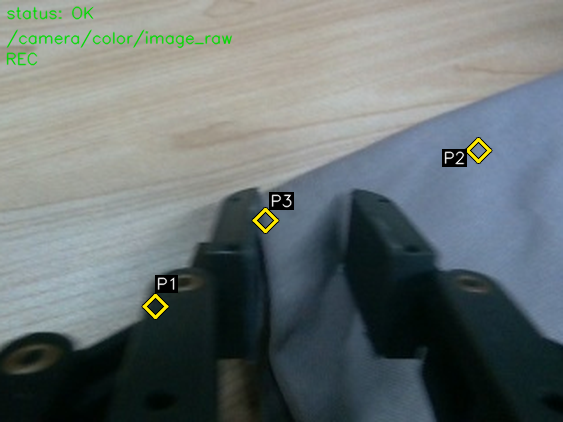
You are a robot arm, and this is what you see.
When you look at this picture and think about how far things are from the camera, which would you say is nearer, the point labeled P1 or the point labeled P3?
point labeled P1

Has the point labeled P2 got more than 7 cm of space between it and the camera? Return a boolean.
true

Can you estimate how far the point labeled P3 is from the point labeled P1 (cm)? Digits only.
4.1

